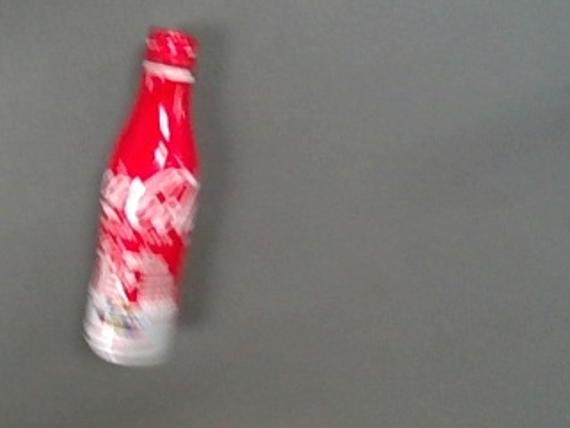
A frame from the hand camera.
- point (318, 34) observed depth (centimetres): 41.1
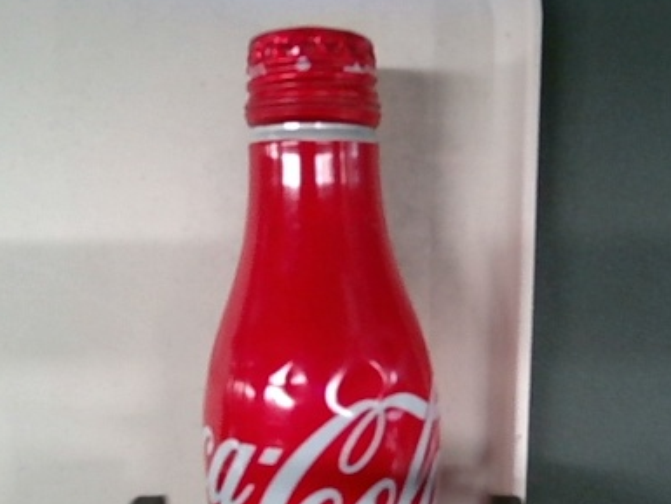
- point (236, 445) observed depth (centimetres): 12.7
